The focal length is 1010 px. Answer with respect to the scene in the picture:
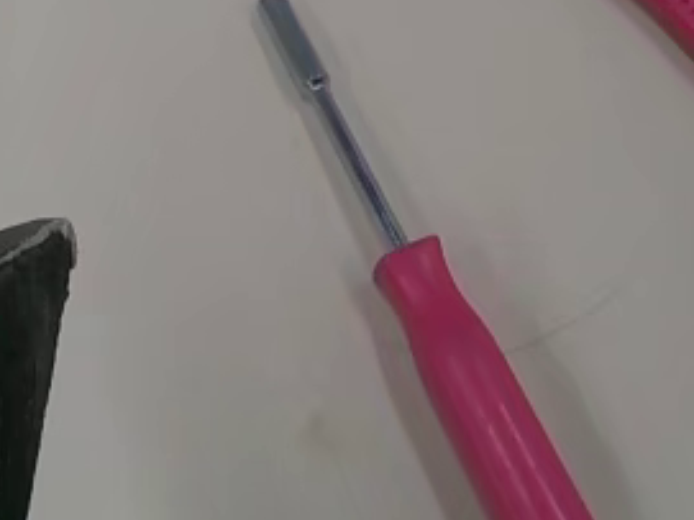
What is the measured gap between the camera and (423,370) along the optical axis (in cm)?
25.3

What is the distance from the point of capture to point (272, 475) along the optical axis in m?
0.256

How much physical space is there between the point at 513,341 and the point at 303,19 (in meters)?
0.114

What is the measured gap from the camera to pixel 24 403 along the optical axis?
0.089 meters

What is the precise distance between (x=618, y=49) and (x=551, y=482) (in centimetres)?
13.6

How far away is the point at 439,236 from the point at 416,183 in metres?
0.029

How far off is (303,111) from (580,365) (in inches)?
4.09

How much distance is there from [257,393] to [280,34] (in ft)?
0.338

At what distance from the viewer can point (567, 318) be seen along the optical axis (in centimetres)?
27.6

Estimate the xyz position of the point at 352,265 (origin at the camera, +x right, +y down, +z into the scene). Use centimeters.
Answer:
(0.1, 0.1, 27.7)

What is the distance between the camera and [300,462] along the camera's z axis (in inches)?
10.13

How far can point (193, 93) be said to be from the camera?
29.1 cm

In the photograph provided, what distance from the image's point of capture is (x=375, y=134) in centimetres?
29.0

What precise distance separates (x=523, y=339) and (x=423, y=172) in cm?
5.4

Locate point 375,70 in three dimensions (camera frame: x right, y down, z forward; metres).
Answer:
(0.008, -0.056, 0.297)

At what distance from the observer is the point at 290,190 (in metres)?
0.282

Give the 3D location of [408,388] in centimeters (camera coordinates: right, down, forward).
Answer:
(1.6, 3.2, 26.7)

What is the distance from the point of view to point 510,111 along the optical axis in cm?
29.4
